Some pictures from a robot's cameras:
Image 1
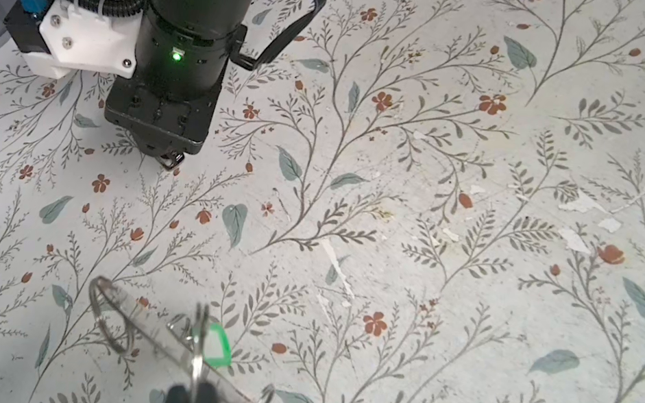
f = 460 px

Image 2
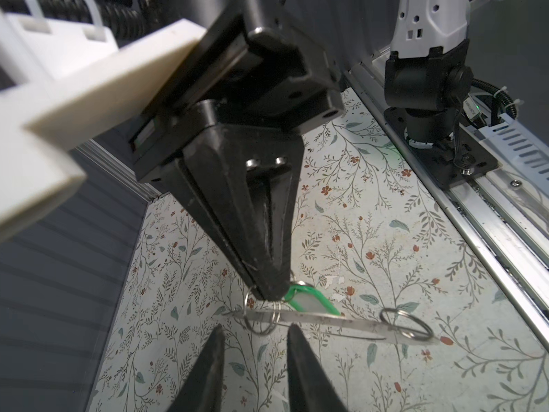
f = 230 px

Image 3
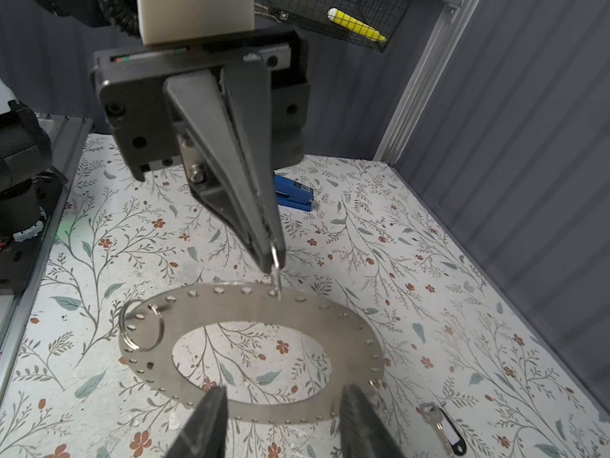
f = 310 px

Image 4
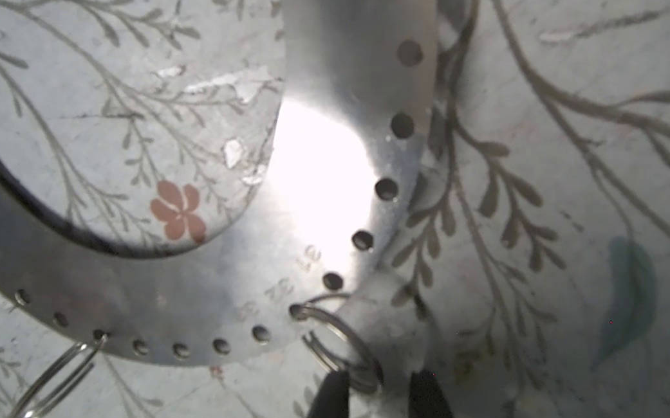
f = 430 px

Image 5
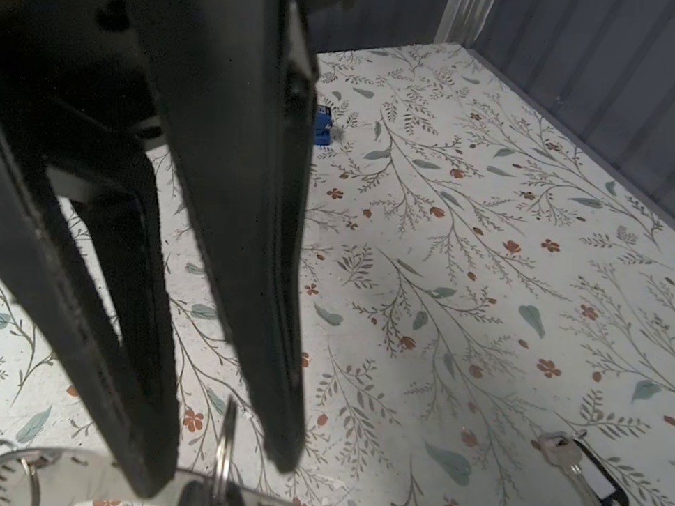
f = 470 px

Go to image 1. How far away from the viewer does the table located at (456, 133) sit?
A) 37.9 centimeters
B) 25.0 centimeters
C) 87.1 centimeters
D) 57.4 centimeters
A
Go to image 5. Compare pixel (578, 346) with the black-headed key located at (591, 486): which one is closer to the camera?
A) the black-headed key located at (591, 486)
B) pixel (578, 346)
A
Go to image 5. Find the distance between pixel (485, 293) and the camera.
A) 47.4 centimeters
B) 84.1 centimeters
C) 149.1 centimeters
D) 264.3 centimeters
A
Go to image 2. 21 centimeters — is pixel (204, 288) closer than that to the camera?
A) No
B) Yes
A
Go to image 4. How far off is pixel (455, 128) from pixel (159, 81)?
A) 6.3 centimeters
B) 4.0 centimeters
A
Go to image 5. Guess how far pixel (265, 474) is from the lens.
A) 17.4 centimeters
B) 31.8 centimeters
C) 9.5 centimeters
B
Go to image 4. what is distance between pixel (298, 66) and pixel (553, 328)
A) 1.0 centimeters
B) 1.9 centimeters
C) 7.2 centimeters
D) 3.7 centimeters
C
